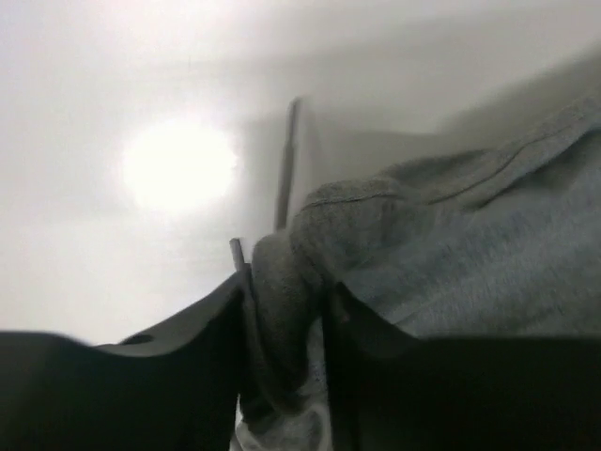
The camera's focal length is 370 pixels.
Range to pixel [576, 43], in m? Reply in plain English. It's roughly 0.167 metres from the lens.
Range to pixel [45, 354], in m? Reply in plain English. It's roughly 0.033 metres from the lens.
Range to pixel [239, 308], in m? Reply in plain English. It's roughly 0.105 metres from the lens.
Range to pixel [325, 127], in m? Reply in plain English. It's roughly 0.177 metres from the lens.
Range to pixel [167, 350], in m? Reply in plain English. It's roughly 0.061 metres from the lens.
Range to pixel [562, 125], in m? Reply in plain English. It's roughly 0.130 metres from the lens.
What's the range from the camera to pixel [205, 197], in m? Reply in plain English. Approximately 0.187 metres.
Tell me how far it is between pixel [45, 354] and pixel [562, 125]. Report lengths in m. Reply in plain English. Best guess: 0.159 metres.
